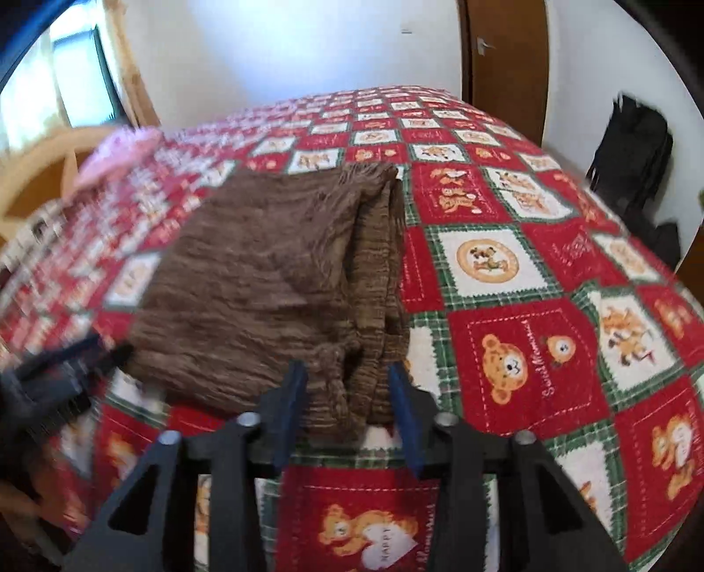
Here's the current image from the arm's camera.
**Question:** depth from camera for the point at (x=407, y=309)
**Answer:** The camera is 15.5 cm from the point at (x=407, y=309).

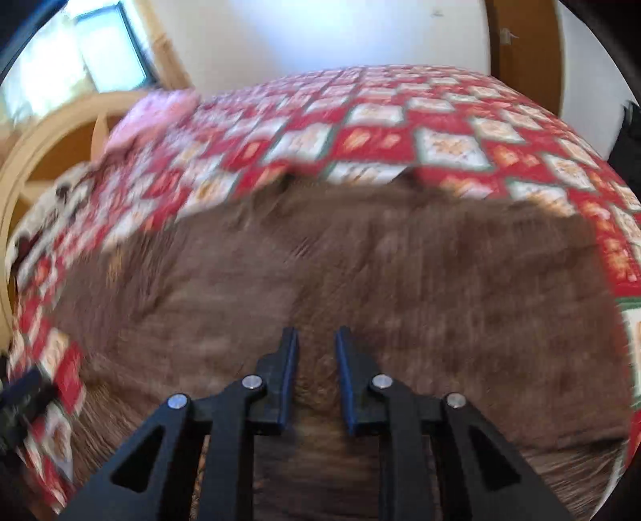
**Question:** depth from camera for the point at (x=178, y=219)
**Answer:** The camera is 19.0 cm from the point at (x=178, y=219).

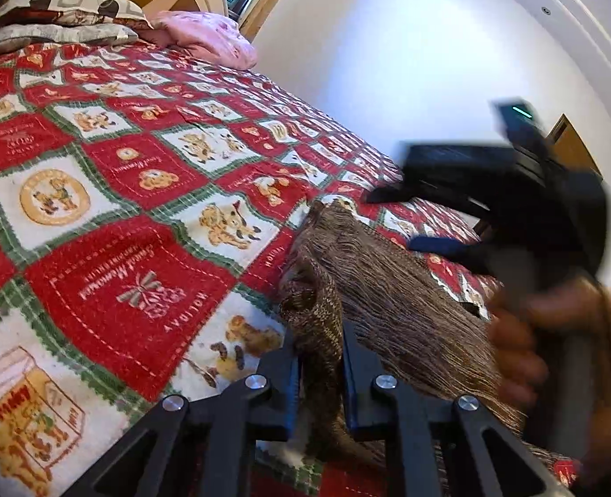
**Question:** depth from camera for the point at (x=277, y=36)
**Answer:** The camera is 115.9 cm from the point at (x=277, y=36).

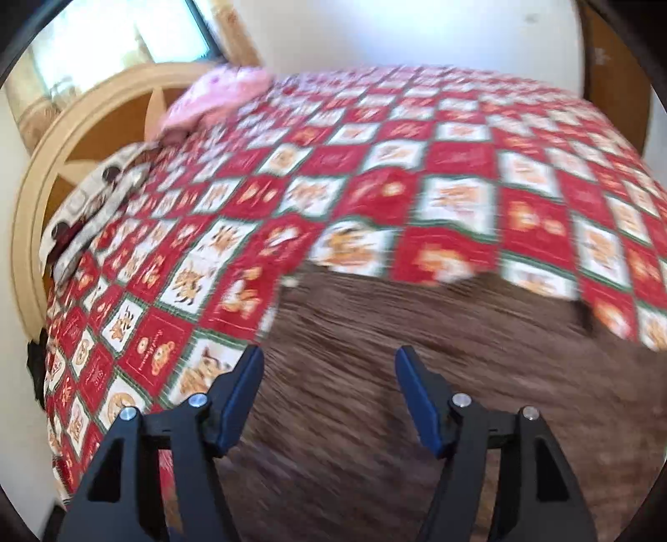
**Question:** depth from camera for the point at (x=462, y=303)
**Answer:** The camera is 13.6 cm from the point at (x=462, y=303).

